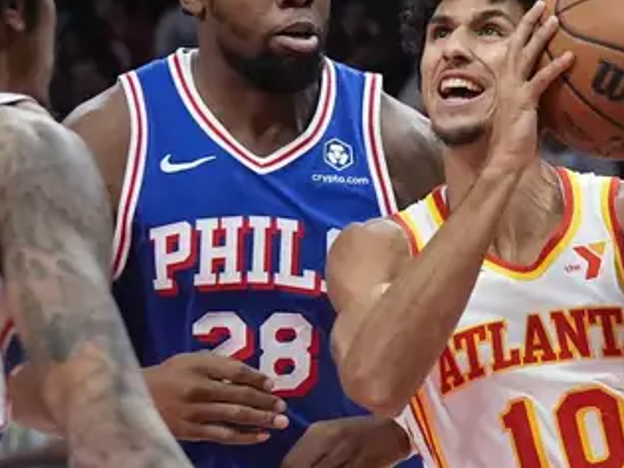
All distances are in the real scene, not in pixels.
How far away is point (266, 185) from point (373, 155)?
0.32 m

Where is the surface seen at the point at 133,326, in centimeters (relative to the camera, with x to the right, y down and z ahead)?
(-38, 20, 878)

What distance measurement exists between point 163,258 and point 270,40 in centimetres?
55

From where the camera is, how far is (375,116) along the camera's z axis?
919cm

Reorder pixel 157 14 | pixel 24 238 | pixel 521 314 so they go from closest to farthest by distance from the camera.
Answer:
1. pixel 24 238
2. pixel 521 314
3. pixel 157 14

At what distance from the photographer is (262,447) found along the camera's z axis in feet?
28.6

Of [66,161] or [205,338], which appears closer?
[66,161]

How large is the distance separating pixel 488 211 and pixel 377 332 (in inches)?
12.6

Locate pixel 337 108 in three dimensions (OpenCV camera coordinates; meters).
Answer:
(0.06, -0.28, 9.14)

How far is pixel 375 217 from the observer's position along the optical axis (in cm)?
888

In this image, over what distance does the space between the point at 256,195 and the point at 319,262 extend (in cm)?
21

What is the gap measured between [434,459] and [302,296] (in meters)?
0.78

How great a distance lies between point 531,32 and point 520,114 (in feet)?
0.62

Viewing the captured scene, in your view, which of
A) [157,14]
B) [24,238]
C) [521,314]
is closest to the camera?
[24,238]

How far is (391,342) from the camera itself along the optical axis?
7.44 metres

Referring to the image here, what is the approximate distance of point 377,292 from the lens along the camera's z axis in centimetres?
783

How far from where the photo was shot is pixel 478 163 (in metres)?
8.15

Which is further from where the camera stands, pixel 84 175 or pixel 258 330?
pixel 258 330

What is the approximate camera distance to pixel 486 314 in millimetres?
7830

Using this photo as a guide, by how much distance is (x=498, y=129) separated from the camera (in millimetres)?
7503

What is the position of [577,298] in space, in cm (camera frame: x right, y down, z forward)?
(50, 12, 782)

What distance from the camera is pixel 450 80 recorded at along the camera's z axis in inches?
320

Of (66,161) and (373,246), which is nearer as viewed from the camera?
(66,161)
